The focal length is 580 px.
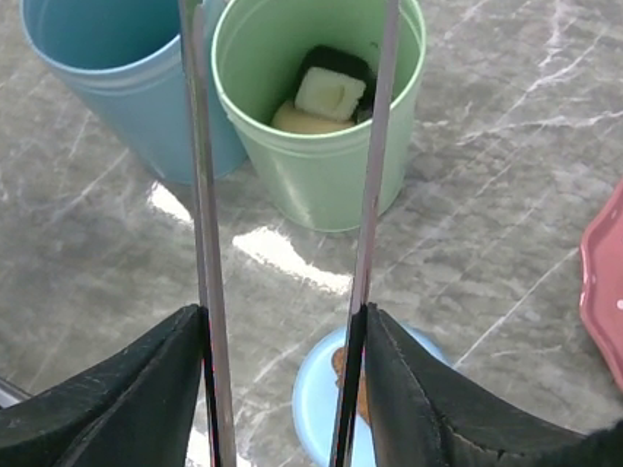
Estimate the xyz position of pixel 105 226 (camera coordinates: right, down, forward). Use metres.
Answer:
(-0.157, -0.005, 0.434)

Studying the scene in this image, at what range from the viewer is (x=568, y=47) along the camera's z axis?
0.44 metres

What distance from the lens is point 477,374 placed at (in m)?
0.38

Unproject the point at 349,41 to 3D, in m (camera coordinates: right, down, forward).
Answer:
(0.022, -0.114, 0.345)

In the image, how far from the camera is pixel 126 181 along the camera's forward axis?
44.2 centimetres

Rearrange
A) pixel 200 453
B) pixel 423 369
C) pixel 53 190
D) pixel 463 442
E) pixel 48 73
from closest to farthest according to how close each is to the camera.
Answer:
1. pixel 463 442
2. pixel 423 369
3. pixel 200 453
4. pixel 53 190
5. pixel 48 73

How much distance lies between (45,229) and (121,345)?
0.366ft

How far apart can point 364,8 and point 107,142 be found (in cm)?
24.2

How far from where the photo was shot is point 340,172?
0.31 meters

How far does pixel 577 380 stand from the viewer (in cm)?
37.5

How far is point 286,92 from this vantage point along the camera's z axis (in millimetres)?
389

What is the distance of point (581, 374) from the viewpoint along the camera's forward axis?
37.6cm

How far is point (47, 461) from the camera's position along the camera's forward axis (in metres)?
0.06

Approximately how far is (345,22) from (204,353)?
239 millimetres

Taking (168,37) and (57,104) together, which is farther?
(57,104)

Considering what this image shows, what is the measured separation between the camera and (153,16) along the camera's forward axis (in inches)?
15.35

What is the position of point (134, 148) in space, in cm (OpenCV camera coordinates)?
(-11.9, -5.7, 38.7)

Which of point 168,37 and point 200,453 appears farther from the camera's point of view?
point 168,37

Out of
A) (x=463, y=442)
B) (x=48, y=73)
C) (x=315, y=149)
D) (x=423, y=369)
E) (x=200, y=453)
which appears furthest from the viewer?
(x=48, y=73)

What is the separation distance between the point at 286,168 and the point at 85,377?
217 mm

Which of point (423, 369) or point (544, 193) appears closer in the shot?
point (423, 369)

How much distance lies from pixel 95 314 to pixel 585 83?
401 millimetres

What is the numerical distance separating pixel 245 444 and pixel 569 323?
233 millimetres
